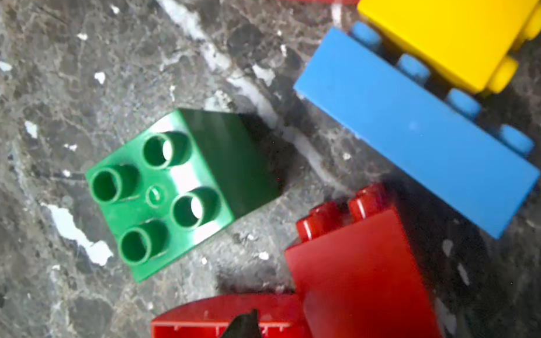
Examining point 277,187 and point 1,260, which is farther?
point 1,260

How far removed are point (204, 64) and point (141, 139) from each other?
0.155 ft

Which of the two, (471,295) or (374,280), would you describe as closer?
(374,280)

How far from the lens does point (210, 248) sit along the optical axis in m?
0.152

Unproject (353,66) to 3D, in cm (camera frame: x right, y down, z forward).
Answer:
(2.2, -2.5, 9.8)

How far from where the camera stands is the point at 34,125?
171 millimetres

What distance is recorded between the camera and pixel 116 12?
15.6cm

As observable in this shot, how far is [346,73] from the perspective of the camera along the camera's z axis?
9.9 cm

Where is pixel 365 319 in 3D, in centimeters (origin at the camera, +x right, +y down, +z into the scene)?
(2.5, 3.5, 10.4)

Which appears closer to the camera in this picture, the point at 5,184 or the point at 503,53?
the point at 503,53

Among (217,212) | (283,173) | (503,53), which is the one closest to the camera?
(503,53)

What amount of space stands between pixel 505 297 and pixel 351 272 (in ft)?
0.189

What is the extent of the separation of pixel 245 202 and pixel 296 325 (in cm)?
3.6

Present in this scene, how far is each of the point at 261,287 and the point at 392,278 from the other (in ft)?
0.190

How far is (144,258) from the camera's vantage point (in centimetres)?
11.0

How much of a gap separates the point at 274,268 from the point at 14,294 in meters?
0.103

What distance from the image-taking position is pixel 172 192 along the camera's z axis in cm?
11.1

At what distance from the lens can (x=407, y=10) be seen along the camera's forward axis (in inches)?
3.64

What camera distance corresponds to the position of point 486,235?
0.120 m

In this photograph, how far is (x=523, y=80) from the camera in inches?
4.38

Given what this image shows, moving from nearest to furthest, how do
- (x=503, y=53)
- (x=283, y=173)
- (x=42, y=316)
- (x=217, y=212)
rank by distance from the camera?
(x=503, y=53)
(x=217, y=212)
(x=283, y=173)
(x=42, y=316)

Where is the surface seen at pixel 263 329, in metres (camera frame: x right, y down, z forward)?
(0.000, 0.043, 0.124)

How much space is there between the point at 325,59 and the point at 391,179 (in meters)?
0.049
